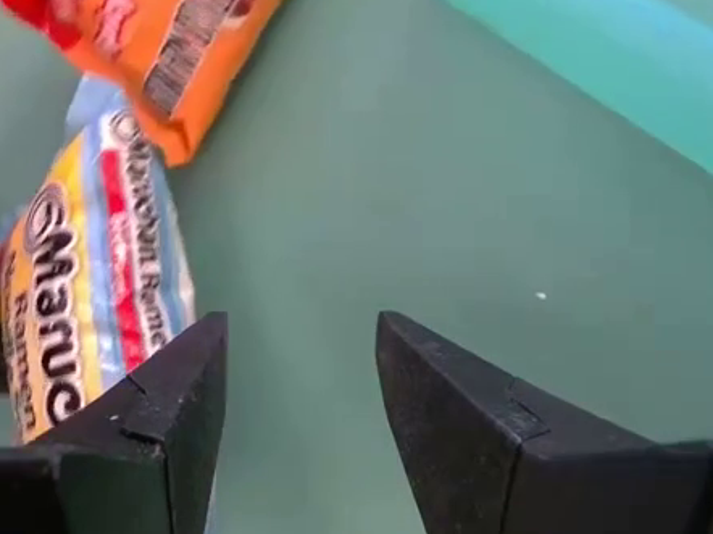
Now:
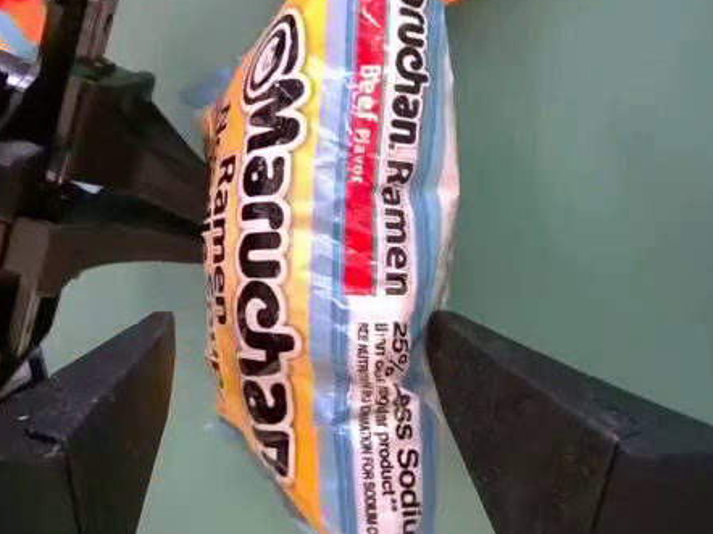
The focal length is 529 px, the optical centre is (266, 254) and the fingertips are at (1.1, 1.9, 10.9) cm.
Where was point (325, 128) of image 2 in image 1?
[93, 259]
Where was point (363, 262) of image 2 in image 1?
[136, 347]
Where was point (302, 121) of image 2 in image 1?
[75, 257]
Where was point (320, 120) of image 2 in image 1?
[88, 254]
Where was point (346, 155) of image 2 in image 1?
[111, 275]
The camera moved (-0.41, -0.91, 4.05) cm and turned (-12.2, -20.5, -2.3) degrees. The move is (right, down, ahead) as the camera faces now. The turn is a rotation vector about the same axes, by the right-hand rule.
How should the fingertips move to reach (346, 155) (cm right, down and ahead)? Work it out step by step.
In image 1: (111, 275)
Lens distortion: small
Without the rotation = (111, 275) rotated by (12.2, 20.5, 2.3) degrees = (306, 159)
Disparity in x = 306 - 346 = -40 px
Pixels from centre = 306 - 266 = 40 px
Depth = (focal length * move right - pixels from centre * move ahead) / disparity = (529 * (-0.41) - 40 * 4.05) / (-40) = (-216.89 - 162) / (-40) = -378.89 / (-40) = 9.5 cm
Right of the camera = (x - centre x) * depth / focal length = (346 - 266) * 9.5 / 529 = 1.4 cm
Down from the camera = (y - centre y) * depth / focal length = (155 - 254) * 9.5 / 529 = -1.8 cm
Offset = (right, down, depth) - fingertips = (1.4, -1.8, 9.5) - (1.1, 1.9, 10.9) = (0.3, -3.7, -1.4) cm
If I closed now, would that point be between the fingertips? no
